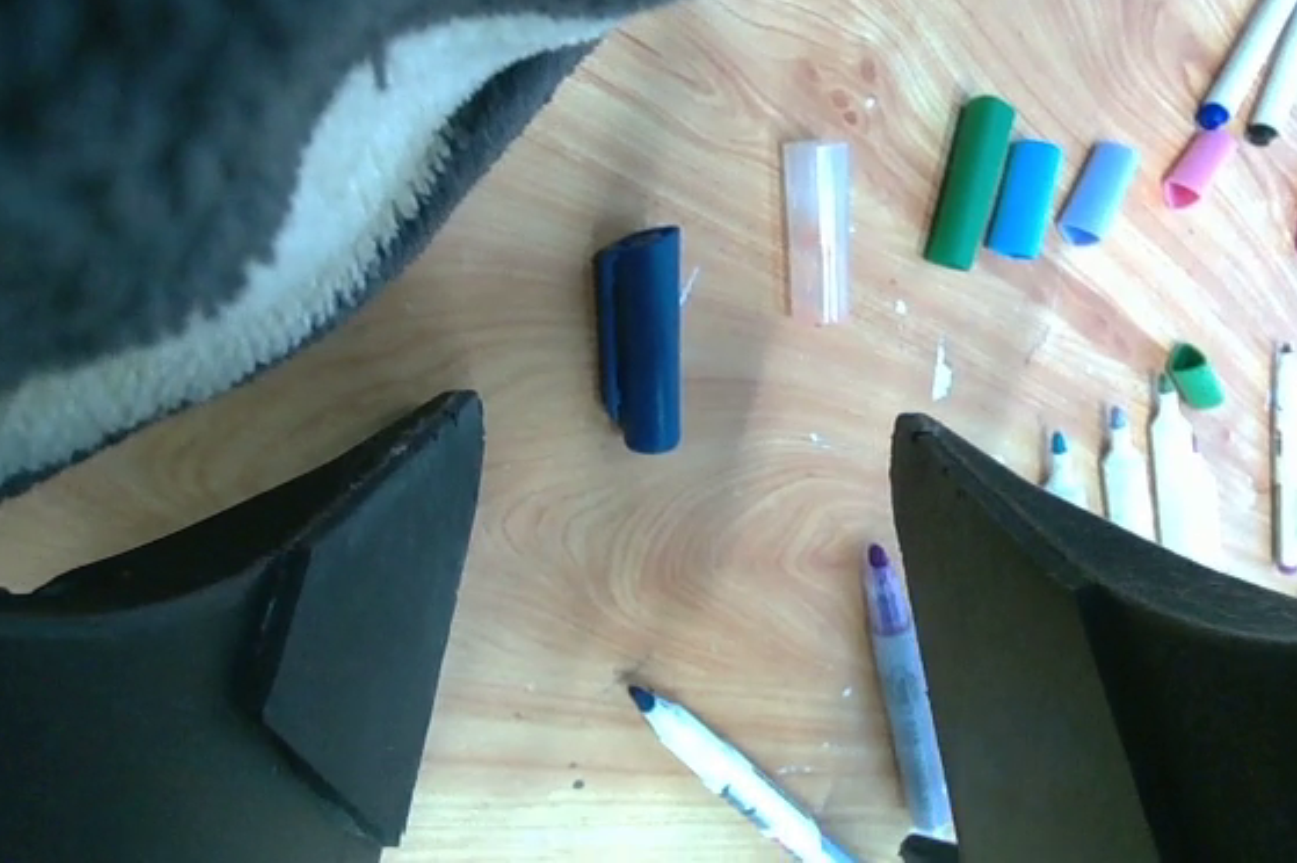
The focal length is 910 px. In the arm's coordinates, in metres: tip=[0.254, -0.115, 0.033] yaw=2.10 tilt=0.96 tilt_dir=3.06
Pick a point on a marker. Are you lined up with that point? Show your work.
Marker: at (722, 769)
Where the gripper would land, going straight down: (604, 400)
Error right in the image ≈ 0.038 m
Error up in the image ≈ -0.093 m
Image right, in the arm's axes = (cos(yaw), sin(yaw)) = (cos(2.10), sin(2.10)) = (-0.505, 0.863)
Image up, in the arm's axes = (-sin(yaw), cos(yaw)) = (-0.863, -0.505)
Move = error right · image right + error up · image up = 0.038 · (-0.505, 0.863) + (-0.093) · (-0.863, -0.505) = (0.061, 0.080) m
Goal = tip + move = (0.254, -0.115) + (0.061, 0.080) = (0.315, -0.035) m
Length of the move = √(0.061² + 0.080²) = 0.101 m
Lined up (within 0.02 m)? 0.101 ≥ 0.02, so no
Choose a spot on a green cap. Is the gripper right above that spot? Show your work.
Green cap: at (1196, 381)
Where the gripper would land, going straight down: (604, 400)
Error right in the image ≈ 0.254 m
Error up in the image ≈ -0.026 m (measured in the arm's xy plane; from this camera angle, the point appears above the landing spot)
Image right, in the arm's axes = (cos(yaw), sin(yaw)) = (cos(2.10), sin(2.10)) = (-0.505, 0.863)
Image up, in the arm's axes = (-sin(yaw), cos(yaw)) = (-0.863, -0.505)
Move = error right · image right + error up · image up = 0.254 · (-0.505, 0.863) + (-0.026) · (-0.863, -0.505) = (-0.106, 0.232) m
Goal = tip + move = (0.254, -0.115) + (-0.106, 0.232) = (0.148, 0.117) m
Length of the move = √((-0.106)² + 0.232²) = 0.255 m
Lined up (within 0.02 m)? 0.255 ≥ 0.02, so no
